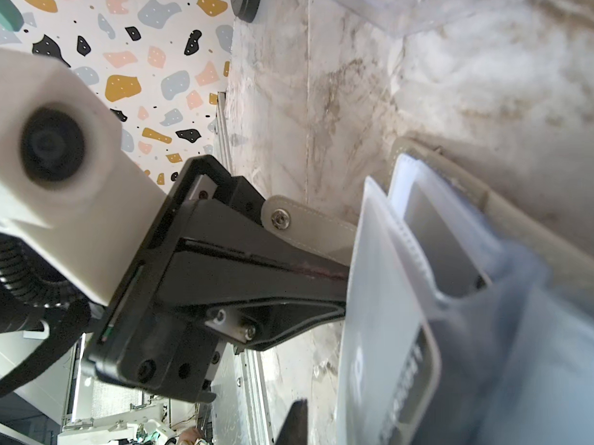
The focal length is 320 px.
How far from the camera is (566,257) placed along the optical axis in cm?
6.3

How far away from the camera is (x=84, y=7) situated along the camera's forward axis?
1.585 feet

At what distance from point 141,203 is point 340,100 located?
104mm

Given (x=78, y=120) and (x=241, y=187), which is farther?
(x=241, y=187)

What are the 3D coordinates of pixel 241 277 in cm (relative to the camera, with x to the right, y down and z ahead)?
(-1.9, 1.9, 11.8)

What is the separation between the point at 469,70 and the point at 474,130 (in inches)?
0.65

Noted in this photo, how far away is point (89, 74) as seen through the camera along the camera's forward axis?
549 millimetres

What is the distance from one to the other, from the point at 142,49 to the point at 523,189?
1.935ft

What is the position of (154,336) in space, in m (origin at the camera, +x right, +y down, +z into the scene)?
(-0.050, 0.038, 0.120)

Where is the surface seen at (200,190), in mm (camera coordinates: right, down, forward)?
(-44, -14, 158)

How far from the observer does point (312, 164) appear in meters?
0.202

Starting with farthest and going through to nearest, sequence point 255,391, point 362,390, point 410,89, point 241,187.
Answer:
point 255,391
point 241,187
point 410,89
point 362,390

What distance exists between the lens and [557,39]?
68 millimetres

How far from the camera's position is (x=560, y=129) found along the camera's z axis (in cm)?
6.7

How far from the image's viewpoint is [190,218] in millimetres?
135

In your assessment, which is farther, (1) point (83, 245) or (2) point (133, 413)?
(2) point (133, 413)

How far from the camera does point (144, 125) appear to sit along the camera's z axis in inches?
24.86

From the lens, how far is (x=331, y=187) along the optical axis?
177mm

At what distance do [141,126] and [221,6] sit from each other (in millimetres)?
254

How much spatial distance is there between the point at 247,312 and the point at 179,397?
1.63 inches

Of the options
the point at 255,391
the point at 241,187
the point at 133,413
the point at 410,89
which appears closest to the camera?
the point at 410,89

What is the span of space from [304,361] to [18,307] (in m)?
0.151

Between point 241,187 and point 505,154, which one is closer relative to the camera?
point 505,154
